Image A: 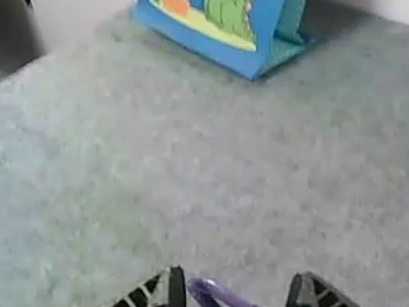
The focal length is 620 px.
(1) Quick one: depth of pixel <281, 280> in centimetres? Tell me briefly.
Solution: Maybe 39.8 cm.
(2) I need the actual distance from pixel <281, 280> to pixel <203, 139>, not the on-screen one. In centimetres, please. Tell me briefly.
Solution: It's about 16.4 cm.
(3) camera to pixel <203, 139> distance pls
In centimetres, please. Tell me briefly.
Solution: Looks like 52.3 cm.
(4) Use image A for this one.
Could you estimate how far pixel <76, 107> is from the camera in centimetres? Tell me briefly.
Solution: I'd estimate 60.2 cm.
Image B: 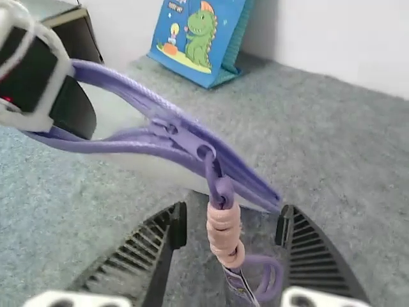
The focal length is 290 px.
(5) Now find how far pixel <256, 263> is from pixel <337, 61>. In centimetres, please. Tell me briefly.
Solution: approx 35.2 cm
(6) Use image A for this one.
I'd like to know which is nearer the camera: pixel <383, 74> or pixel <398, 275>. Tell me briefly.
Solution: Closer: pixel <398, 275>
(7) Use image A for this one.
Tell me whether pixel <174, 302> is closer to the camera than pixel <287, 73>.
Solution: Yes.
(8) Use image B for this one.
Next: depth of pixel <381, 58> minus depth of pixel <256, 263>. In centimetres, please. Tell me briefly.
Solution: 14.7 cm behind.
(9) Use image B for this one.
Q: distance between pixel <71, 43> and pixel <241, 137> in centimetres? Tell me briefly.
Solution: approx 118.0 cm
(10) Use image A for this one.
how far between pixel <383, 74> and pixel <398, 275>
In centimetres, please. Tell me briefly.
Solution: Close to 21.7 cm.
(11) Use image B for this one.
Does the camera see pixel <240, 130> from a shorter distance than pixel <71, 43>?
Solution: Yes.
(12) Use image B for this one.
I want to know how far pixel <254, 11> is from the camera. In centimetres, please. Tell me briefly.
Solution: 52.2 cm, roughly.
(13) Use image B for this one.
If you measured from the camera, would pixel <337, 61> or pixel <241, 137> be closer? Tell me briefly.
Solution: Pixel <241, 137> is nearer the lens.
